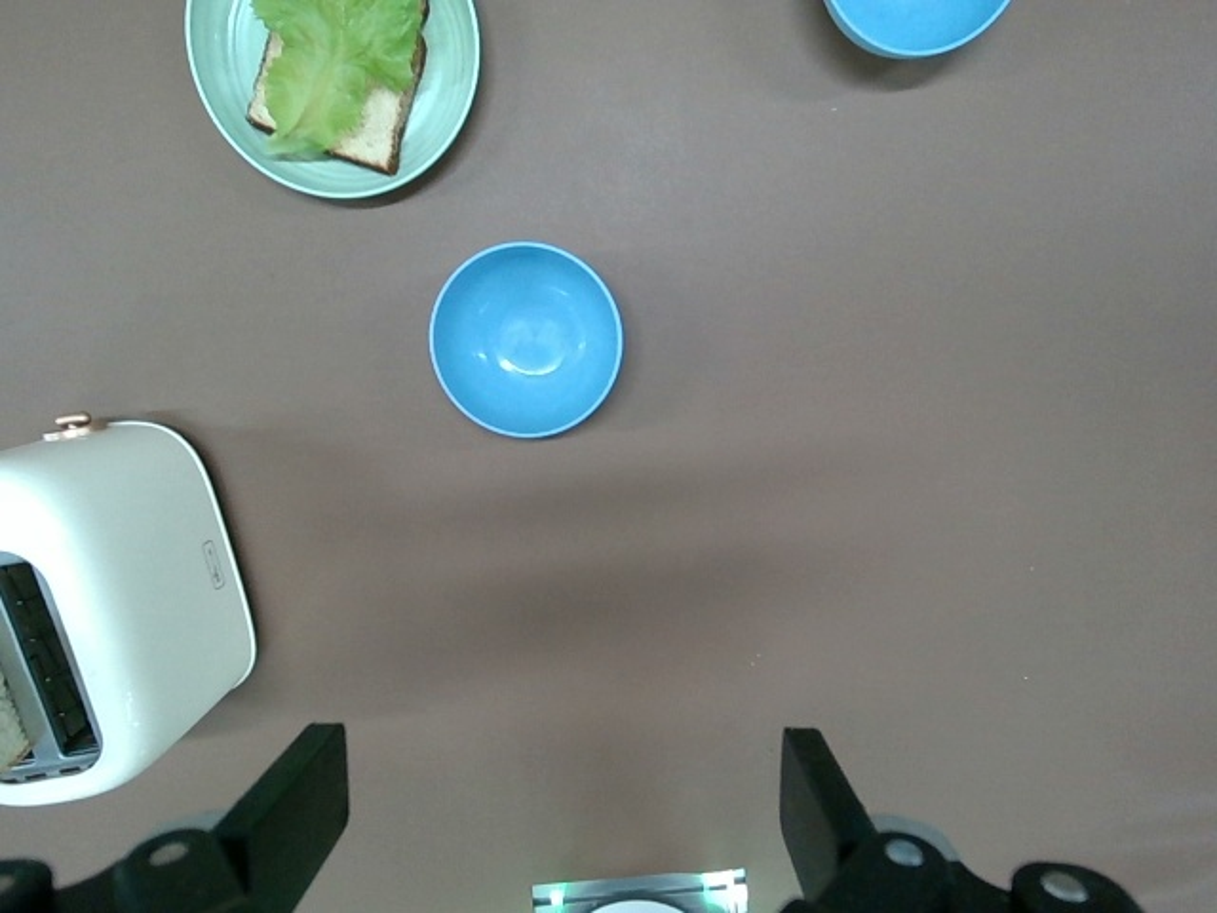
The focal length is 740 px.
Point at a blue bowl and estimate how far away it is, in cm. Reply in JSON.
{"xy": [525, 324], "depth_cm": 54.9}
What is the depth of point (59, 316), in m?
0.56
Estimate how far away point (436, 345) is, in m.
0.52
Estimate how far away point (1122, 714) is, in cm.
63.4
